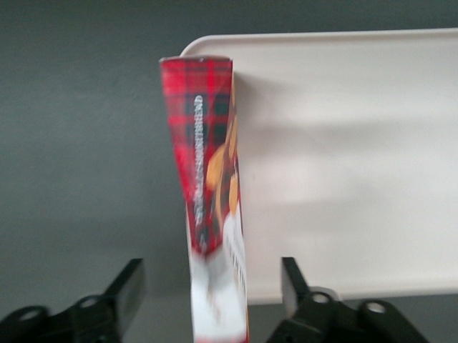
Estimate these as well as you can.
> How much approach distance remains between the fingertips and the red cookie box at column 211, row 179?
1.1 cm.
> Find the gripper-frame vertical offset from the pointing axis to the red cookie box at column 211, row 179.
4.9 cm up.
